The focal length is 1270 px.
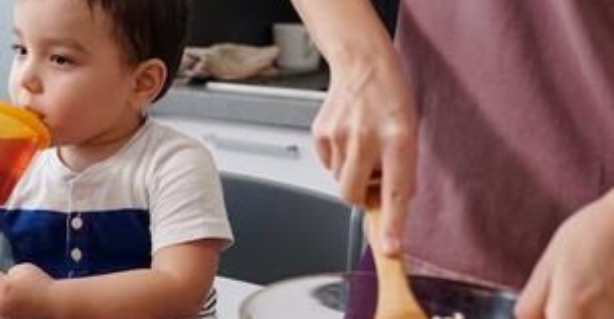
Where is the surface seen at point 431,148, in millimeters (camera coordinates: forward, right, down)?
(1064, 102, -9)

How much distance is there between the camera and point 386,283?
83 centimetres

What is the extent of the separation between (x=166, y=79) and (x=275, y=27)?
139cm

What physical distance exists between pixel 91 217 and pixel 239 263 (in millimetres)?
242

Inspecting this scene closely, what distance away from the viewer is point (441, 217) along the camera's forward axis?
3.45ft

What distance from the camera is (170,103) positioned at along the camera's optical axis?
2.35m

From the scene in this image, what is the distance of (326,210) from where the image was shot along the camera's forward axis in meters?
1.46

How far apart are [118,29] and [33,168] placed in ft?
0.66

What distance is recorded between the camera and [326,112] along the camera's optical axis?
0.84 m

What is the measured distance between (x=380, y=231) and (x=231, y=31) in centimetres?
204

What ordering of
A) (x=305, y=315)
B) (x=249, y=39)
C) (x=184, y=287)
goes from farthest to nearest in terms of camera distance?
(x=249, y=39) > (x=184, y=287) > (x=305, y=315)

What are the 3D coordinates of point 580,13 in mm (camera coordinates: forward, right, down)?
(956, 200, -108)

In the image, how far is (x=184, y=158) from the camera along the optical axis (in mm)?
1412

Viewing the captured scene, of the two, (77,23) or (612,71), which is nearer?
(612,71)

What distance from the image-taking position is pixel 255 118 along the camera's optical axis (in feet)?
7.38

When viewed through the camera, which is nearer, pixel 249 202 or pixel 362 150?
pixel 362 150

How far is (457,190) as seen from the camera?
3.42 feet

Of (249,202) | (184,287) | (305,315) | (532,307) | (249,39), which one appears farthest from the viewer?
(249,39)

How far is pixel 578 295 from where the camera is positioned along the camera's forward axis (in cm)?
76

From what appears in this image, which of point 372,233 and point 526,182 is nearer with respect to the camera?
point 372,233

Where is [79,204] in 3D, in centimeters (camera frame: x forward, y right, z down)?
(141, -26, 5)

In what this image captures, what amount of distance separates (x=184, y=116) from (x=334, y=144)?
5.07 ft

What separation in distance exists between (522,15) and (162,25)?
54cm
